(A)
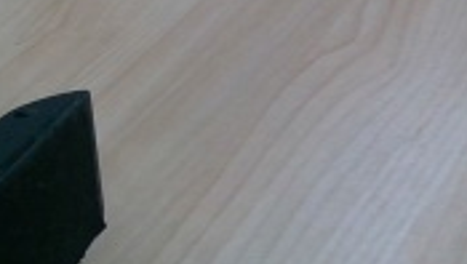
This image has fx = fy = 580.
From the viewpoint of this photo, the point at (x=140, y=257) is 25.4 cm away.
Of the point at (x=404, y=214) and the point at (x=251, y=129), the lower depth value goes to the point at (x=404, y=214).
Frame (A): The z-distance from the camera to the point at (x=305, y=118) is 26.3 cm.
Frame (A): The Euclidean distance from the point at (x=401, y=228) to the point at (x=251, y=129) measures 8.0 cm.
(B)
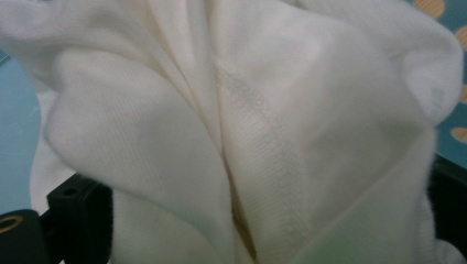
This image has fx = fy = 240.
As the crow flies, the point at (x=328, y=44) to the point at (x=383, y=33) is 2.1 cm.
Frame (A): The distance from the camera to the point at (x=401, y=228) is 23.0 cm.
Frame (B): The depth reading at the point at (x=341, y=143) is 6.7 cm.
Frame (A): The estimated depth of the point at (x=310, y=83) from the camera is 27.1 cm.
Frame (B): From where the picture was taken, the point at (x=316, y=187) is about 6.5 cm away.
